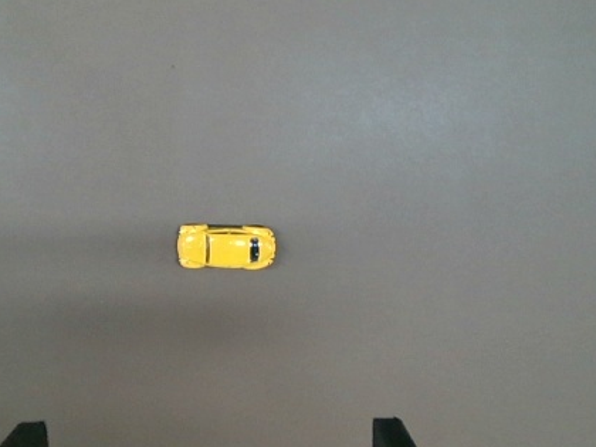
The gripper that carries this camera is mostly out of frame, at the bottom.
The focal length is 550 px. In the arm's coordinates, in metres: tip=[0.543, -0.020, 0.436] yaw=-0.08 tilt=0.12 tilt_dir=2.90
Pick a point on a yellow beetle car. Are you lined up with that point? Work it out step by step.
Yellow beetle car: pixel (206, 246)
Spot straight below the gripper: (283, 242)
Offset right in the image ≈ -0.078 m
Offset up in the image ≈ 0.002 m
Image right, in the arm's axes = (cos(yaw), sin(yaw)) = (cos(-0.08), sin(-0.08)) = (0.997, -0.080)
Image up, in the arm's axes = (-sin(yaw), cos(yaw)) = (0.080, 0.997)
Move = offset right × image right + offset up × image up = -0.078 × (0.997, -0.080) + 0.002 × (0.080, 0.997) = (-0.078, 0.008) m
Target = tip + move = (0.543, -0.020) + (-0.078, 0.008) = (0.465, -0.012) m
Distance to move = √((-0.078)² + 0.008²) = 0.078 m
Lined up (within 0.02 m)? 0.078 ≥ 0.02, so no
